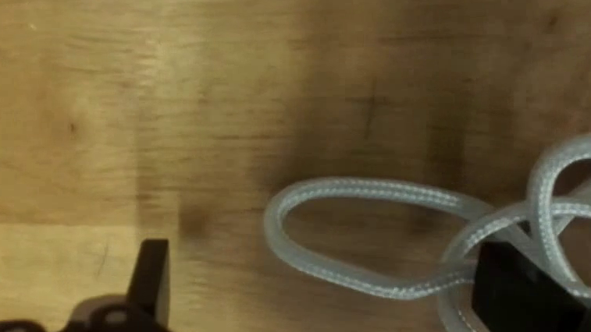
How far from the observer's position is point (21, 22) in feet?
0.541

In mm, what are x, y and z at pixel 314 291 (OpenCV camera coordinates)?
(6, 41, 189)

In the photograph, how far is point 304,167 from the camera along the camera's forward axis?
17.9 cm

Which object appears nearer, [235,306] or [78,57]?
[78,57]

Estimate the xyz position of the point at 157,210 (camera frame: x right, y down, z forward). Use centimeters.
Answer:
(-4.5, 1.5, 18.1)

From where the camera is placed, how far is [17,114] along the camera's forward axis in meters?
0.172

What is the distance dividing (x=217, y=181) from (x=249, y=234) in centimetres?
2.0

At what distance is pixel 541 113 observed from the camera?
176mm

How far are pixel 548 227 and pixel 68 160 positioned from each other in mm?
142

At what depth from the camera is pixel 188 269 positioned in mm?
186

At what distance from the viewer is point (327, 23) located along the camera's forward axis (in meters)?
0.168

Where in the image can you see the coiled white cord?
[542,213]

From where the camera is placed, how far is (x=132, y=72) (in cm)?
17.0

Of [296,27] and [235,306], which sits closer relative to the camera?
[296,27]

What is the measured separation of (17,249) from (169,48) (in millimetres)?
86

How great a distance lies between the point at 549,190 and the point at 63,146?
14.2 centimetres

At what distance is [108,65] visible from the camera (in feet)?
0.555
